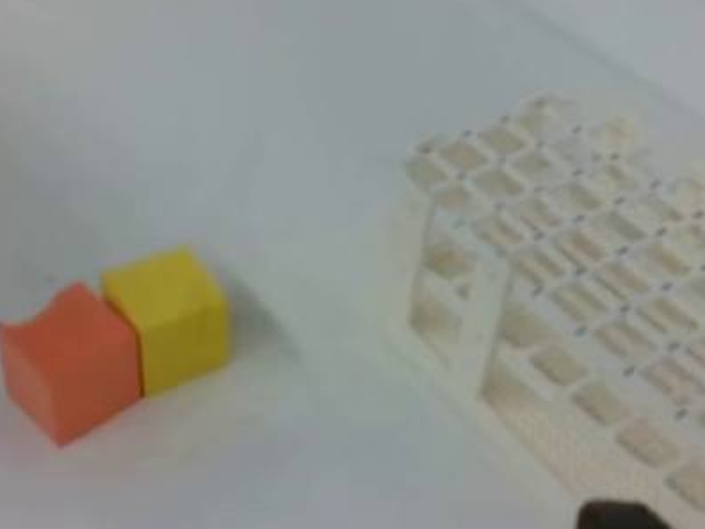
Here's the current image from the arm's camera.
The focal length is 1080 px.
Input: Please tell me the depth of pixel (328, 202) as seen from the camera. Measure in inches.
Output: Estimated at 19.1 inches.
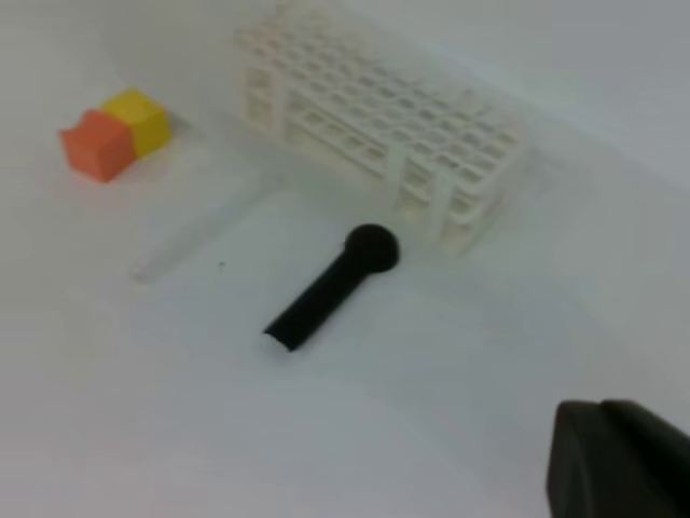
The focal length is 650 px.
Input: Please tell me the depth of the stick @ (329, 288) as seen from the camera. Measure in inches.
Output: Estimated at 18.2 inches.
